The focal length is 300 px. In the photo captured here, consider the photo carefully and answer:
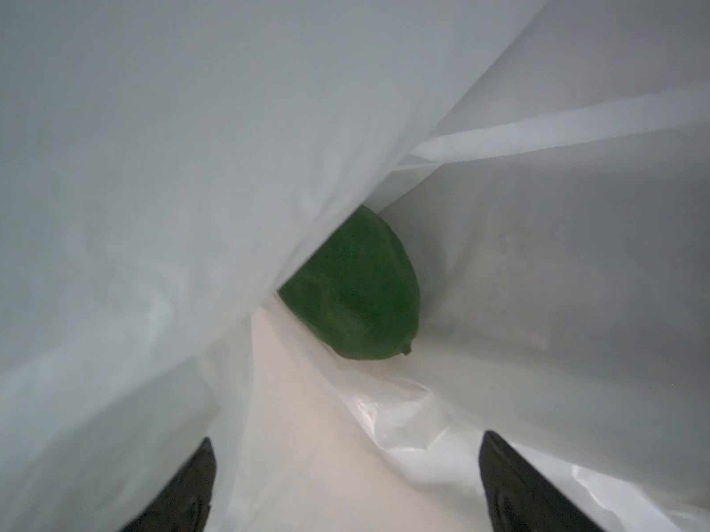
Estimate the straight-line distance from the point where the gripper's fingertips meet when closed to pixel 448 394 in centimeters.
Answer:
8.3

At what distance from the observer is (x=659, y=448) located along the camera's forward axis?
11.2cm

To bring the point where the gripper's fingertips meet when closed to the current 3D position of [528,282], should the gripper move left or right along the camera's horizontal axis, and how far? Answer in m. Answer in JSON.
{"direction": "right", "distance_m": 0.081}

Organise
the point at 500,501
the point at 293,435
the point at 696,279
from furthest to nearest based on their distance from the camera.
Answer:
the point at 293,435 > the point at 696,279 > the point at 500,501

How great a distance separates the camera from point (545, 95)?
0.131m

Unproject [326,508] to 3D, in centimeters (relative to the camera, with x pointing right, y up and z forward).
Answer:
(-2.0, -16.0, 20.4)

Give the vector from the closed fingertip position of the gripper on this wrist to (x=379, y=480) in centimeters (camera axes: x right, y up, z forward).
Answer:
(2.0, -6.9, 8.7)

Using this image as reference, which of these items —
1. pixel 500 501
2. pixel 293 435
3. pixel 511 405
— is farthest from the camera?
pixel 293 435

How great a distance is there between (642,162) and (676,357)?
0.066m

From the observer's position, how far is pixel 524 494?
0.070 m

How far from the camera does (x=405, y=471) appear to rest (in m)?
0.170

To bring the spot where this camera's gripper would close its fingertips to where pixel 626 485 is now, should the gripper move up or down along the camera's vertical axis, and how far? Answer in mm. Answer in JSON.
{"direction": "down", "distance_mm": 26}

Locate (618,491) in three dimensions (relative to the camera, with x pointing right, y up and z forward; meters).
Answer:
(0.103, -0.083, 0.119)

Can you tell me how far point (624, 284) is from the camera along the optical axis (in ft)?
0.386

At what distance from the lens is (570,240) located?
0.417ft

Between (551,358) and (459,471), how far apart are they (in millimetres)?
72

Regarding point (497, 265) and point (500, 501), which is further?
point (497, 265)

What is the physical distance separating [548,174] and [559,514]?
115 mm

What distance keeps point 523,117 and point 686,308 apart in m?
0.090

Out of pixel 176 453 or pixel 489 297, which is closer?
pixel 489 297

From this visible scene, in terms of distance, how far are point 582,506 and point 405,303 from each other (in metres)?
0.106

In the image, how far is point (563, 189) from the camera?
0.421 feet

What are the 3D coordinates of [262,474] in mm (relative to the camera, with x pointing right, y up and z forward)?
(-78, -164, 242)

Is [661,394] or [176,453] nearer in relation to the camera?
[661,394]

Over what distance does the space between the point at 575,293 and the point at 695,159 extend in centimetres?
5.4

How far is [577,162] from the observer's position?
12.6 centimetres

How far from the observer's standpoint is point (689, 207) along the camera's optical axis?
108 mm
